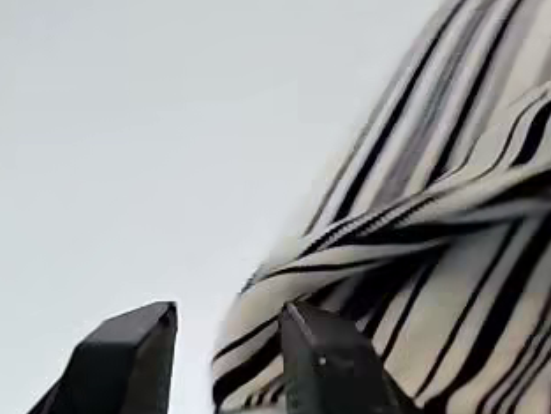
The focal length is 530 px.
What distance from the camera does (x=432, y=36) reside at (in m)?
0.192

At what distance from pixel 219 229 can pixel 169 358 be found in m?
0.078

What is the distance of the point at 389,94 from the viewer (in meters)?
0.180

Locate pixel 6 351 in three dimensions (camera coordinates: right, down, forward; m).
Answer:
(-0.084, 0.045, 0.158)

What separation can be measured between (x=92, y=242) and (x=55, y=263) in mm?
15

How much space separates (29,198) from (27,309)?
0.162 feet

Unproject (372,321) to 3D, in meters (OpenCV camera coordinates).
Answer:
(0.023, 0.027, 0.124)

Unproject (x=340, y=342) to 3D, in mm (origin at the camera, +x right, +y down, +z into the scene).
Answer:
(9, 19, 73)

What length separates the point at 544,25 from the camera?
0.586 ft

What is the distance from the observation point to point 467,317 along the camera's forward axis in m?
0.120

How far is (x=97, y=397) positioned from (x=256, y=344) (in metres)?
0.065

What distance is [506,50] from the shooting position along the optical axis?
0.177m

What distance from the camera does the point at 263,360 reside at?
4.73 inches

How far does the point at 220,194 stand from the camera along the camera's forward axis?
0.570 ft

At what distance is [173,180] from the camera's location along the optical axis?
185mm

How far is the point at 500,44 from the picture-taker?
7.07 inches
